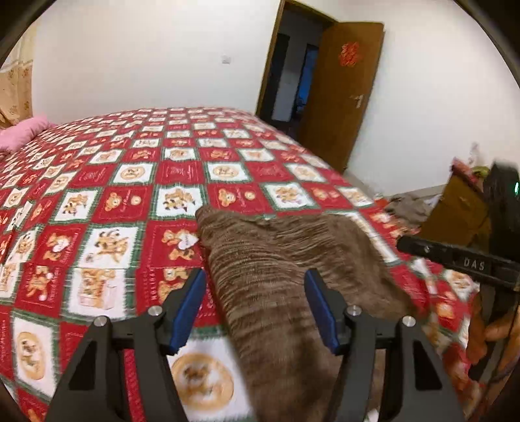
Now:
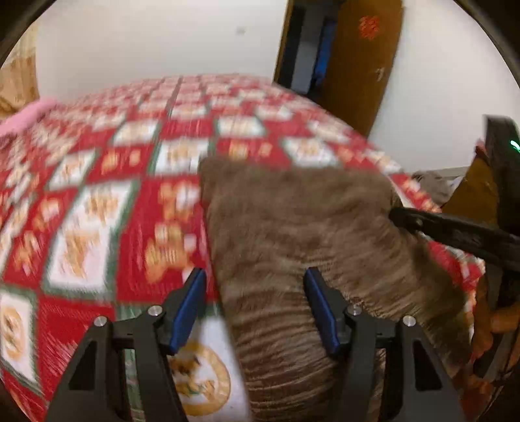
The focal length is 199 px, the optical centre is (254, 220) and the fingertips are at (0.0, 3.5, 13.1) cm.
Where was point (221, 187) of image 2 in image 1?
[217, 235]
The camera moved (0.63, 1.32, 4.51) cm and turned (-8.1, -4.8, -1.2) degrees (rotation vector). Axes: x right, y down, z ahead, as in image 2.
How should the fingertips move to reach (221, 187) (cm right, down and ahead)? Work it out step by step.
In image 1: (217, 235)
Lens distortion: too large to triangulate
Depth ≈ 15.5 cm
Right of the camera = (x - centre x) * depth / focal length = (221 - 254) * 15.5 / 199 = -2.6 cm
Down from the camera = (y - centre y) * depth / focal length = (187 - 220) * 15.5 / 199 = -2.6 cm
Offset = (right, down, depth) - fingertips = (-2.6, -2.6, 15.5) - (0.0, 3.5, 13.1) = (-2.6, -6.1, 2.4) cm
Is that point where the fingertips would close? no
